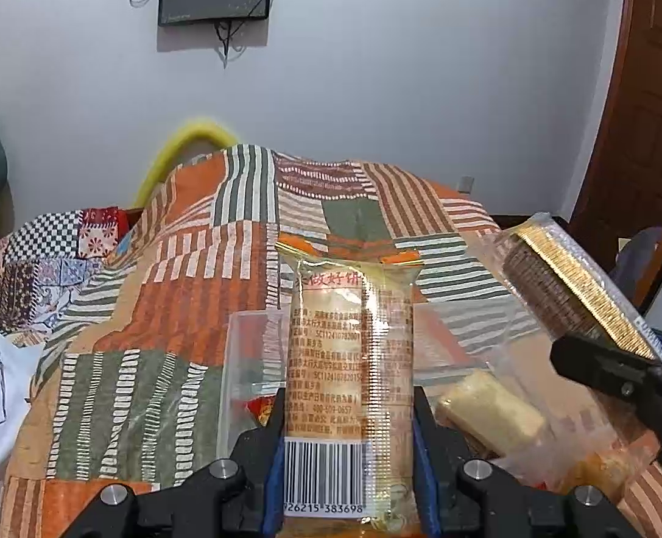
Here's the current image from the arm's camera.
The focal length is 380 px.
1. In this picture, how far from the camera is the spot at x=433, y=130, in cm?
160.5 centimeters
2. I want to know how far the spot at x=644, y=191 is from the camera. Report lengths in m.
1.438 meters
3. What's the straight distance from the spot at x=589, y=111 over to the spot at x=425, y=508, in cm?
245.8 centimeters
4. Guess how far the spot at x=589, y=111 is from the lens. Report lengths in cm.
171.0 centimeters
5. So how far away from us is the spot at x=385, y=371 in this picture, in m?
0.098 meters
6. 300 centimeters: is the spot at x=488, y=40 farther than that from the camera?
No
